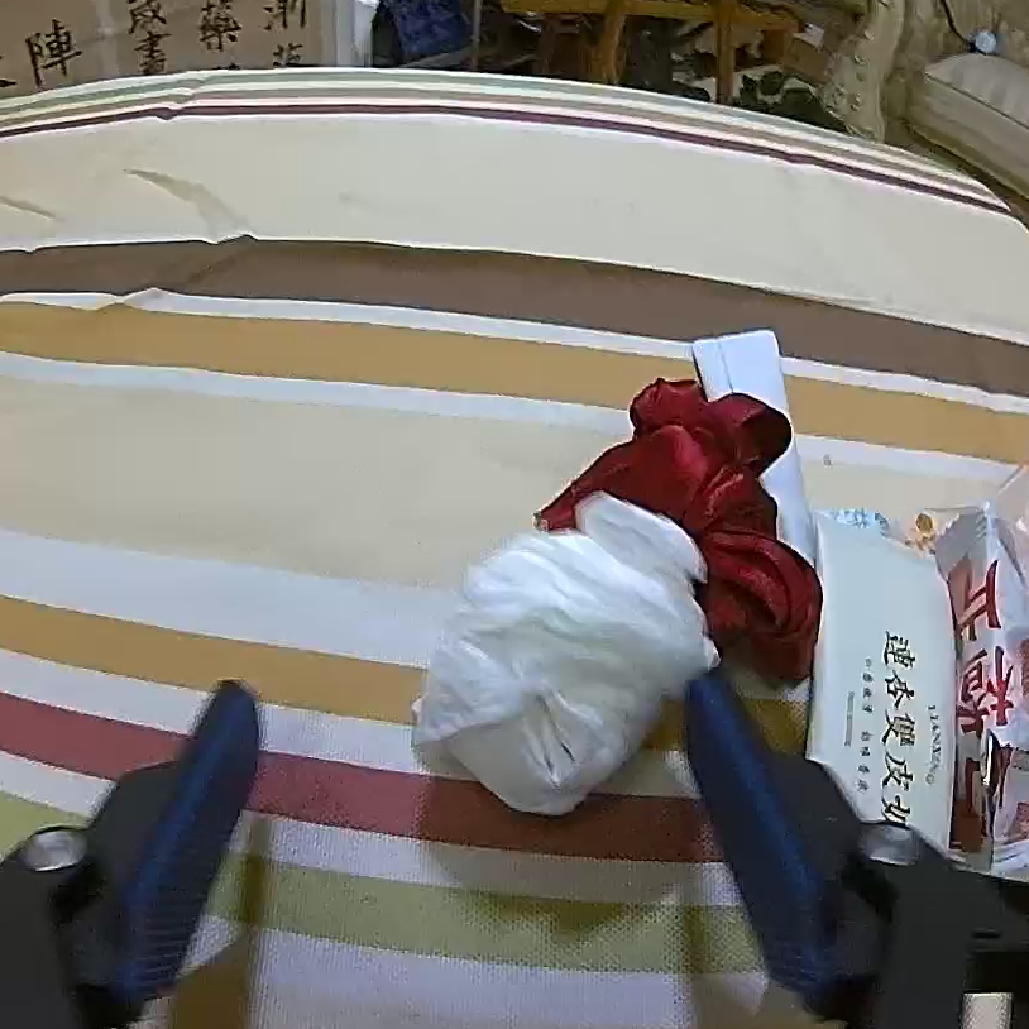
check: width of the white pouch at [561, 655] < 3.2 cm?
no
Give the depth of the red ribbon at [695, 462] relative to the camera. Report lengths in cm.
About 13.9 cm from the camera.
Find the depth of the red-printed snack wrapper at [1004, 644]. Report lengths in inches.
It's 4.5 in away.
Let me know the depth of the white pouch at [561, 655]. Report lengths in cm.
It's about 11.0 cm away.
